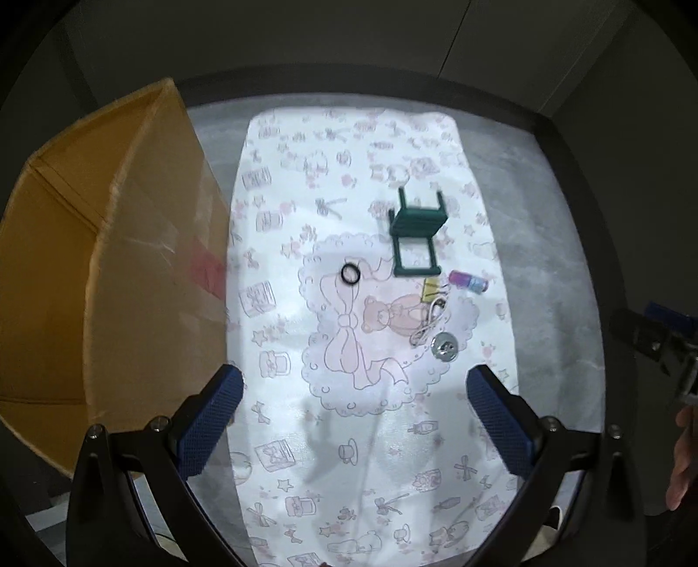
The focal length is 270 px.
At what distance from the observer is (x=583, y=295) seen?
382 millimetres

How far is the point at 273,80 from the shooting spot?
1.265 feet

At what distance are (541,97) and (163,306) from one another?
704 mm

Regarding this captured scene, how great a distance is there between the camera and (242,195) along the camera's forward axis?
34.8 cm

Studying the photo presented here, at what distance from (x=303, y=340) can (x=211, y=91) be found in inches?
20.43

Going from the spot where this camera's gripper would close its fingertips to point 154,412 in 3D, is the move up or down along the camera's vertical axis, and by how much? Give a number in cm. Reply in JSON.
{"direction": "down", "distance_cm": 4.3}

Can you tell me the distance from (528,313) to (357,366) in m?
0.28

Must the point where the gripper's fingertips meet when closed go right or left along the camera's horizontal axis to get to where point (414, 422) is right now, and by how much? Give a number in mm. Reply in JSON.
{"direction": "right", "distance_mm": 73}

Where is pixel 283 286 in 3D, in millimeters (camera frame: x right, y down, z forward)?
(-87, -3, 319)

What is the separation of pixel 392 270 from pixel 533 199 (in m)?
0.36

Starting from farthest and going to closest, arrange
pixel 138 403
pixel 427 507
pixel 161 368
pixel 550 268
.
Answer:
pixel 550 268
pixel 427 507
pixel 161 368
pixel 138 403

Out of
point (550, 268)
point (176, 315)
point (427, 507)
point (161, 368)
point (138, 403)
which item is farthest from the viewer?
point (550, 268)

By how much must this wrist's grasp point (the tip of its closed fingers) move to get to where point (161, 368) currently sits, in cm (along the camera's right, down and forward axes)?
(-12.9, 1.9, 0.9)

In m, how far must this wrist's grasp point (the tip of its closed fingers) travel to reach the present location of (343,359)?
0.18

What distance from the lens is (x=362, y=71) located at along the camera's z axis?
38.5 centimetres

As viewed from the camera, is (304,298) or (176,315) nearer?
(176,315)

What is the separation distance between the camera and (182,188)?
180mm

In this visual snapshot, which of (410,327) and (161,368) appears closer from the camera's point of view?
(161,368)

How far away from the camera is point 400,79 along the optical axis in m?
0.41

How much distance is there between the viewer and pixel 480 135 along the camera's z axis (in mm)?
457

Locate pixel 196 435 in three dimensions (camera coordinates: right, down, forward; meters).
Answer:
(-0.053, 0.049, 0.068)

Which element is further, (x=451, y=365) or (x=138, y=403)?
(x=451, y=365)

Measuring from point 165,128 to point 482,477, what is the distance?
522mm

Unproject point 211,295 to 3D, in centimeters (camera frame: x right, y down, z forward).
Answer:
(-15.0, 0.7, 25.2)

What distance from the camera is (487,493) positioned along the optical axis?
26.7cm

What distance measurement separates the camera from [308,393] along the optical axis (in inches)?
11.34

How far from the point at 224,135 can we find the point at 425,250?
0.40 meters
